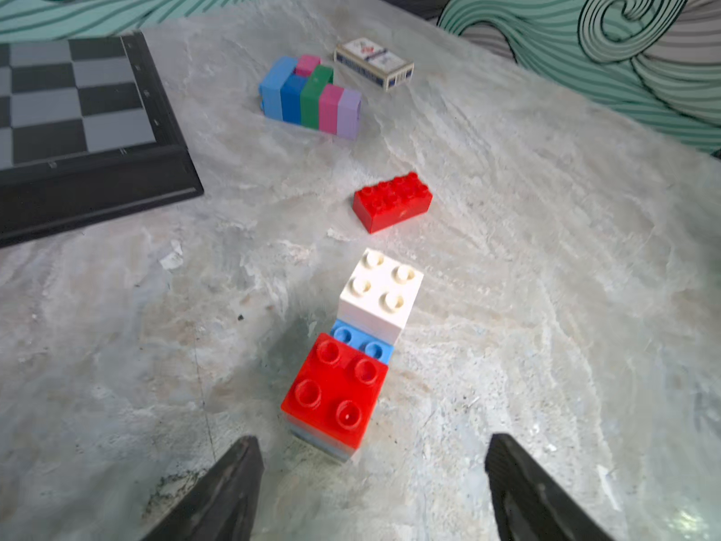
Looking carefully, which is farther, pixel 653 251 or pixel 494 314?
pixel 653 251

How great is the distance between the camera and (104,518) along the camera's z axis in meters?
0.15

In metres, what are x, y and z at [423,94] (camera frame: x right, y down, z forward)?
(0.084, -0.217, 0.401)

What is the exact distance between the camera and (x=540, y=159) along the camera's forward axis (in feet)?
1.15

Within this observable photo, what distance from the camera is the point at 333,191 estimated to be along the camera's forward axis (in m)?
0.28

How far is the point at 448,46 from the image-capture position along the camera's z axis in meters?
0.50

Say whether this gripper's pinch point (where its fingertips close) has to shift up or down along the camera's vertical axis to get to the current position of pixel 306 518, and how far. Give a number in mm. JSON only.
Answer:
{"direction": "down", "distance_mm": 66}

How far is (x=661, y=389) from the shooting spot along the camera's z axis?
213 millimetres

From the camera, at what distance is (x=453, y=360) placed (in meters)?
0.21

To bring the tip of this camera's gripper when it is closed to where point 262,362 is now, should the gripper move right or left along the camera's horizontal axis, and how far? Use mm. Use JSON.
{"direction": "left", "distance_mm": 66}

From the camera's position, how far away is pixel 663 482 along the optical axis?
176 mm

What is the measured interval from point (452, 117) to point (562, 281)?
231 millimetres

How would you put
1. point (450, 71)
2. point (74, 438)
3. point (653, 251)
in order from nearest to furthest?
point (74, 438) < point (653, 251) < point (450, 71)

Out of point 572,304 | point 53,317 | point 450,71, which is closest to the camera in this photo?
point 53,317

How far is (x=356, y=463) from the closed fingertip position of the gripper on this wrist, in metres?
0.09

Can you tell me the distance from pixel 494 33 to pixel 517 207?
0.43 meters

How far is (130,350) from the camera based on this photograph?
0.19 metres

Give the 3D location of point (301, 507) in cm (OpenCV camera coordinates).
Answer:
(-3.0, 11.5, 15.6)

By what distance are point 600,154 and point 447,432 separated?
0.39 meters

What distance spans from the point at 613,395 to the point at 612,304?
0.263 feet

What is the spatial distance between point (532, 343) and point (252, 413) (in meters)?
0.20

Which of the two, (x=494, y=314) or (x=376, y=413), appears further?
(x=494, y=314)

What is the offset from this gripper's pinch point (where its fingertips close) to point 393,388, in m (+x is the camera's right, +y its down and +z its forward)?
(0.017, 0.019, 0.098)

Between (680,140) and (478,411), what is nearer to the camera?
(478,411)

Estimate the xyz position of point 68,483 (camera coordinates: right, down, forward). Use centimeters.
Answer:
(-14.4, 9.9, 15.4)

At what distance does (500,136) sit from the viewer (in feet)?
1.20

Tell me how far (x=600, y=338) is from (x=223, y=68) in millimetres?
475
